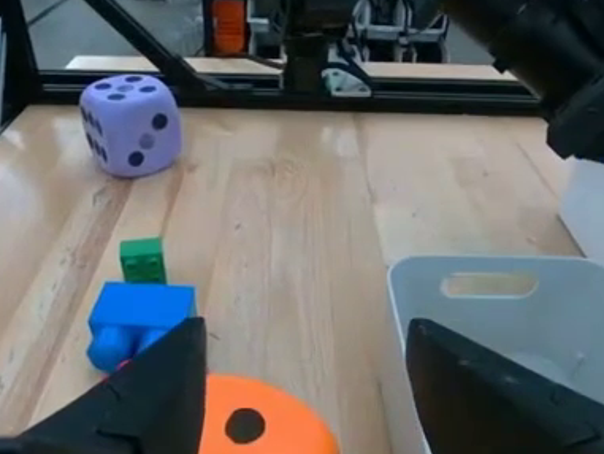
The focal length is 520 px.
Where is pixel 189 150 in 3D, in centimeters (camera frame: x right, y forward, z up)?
(-12.5, 56.1, 8.4)

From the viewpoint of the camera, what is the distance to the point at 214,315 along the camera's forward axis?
0.366 meters

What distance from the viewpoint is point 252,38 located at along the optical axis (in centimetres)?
236.7

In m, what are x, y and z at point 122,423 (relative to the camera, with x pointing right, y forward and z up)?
(-0.022, 0.060, -0.024)

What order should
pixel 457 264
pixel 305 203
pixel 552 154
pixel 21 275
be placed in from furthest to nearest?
pixel 552 154 > pixel 305 203 > pixel 21 275 > pixel 457 264

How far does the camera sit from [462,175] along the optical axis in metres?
0.544

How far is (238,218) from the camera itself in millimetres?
465

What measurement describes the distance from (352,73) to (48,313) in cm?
46.9

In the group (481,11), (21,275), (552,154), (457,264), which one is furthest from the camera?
(552,154)

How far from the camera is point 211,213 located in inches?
18.38

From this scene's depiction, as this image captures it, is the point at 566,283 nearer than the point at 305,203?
Yes

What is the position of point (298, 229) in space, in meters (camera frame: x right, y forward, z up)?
(-0.004, 0.456, -0.003)

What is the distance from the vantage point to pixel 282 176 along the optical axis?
0.525m

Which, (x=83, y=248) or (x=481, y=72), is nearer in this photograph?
(x=83, y=248)

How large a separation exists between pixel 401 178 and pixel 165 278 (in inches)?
10.69

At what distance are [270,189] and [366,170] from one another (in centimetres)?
10.8

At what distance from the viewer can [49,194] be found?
0.479 m

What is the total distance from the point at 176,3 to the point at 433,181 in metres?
2.571

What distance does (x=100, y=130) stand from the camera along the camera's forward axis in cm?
48.0

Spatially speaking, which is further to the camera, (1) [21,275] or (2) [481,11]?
(1) [21,275]

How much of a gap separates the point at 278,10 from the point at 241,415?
521mm

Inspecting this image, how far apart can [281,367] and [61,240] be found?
22.9 cm

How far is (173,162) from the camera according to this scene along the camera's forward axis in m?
0.537
